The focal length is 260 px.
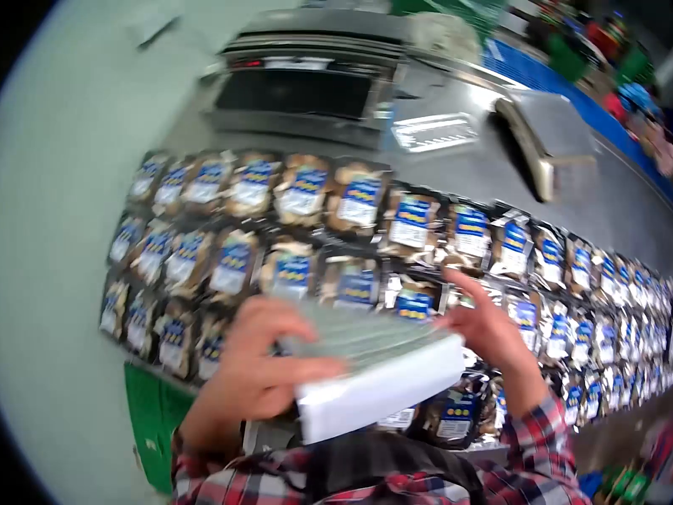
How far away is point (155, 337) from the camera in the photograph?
445mm

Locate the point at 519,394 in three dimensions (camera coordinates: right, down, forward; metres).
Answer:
(0.226, 0.182, 0.230)

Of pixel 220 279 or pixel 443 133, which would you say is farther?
pixel 443 133

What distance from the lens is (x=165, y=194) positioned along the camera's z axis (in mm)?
518

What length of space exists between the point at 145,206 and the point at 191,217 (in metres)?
0.176

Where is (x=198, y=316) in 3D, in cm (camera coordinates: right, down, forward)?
(-27.9, 12.5, 45.6)

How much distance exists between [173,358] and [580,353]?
3.067ft

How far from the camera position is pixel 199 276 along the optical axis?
0.474 m

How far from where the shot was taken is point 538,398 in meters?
0.215

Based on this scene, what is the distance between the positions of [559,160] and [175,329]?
3.323 feet

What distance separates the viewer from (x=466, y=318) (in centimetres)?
27.1

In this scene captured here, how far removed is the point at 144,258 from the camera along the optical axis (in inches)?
19.44

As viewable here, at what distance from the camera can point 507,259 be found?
45.0cm

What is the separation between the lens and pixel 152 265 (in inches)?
19.35

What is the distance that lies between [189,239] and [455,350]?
0.534 meters

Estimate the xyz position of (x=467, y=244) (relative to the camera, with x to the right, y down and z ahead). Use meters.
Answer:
(0.254, -0.016, 0.460)

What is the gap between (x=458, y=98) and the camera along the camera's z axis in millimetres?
643

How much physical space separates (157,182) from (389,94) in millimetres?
617

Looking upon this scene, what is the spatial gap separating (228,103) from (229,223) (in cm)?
37.6
